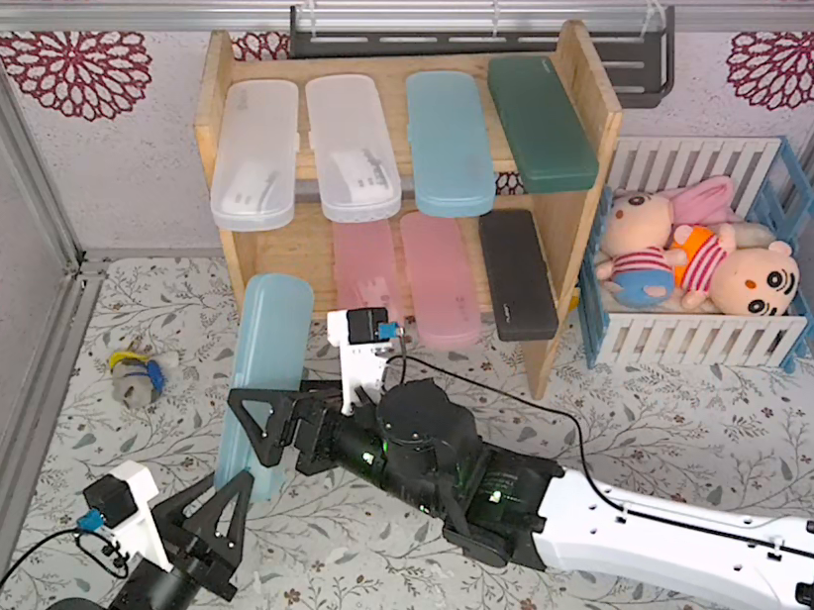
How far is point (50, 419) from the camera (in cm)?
105.5
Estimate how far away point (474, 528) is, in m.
0.557
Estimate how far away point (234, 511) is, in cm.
67.4
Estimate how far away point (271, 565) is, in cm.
90.4
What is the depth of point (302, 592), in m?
0.884
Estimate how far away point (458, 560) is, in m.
0.907
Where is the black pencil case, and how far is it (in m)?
(521, 286), 0.896 m
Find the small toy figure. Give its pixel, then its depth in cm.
(137, 381), 101.8 cm
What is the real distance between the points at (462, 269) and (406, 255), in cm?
7.2
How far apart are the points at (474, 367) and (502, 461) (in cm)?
51.7
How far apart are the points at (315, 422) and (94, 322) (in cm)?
68.4
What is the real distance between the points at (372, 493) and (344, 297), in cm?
27.0
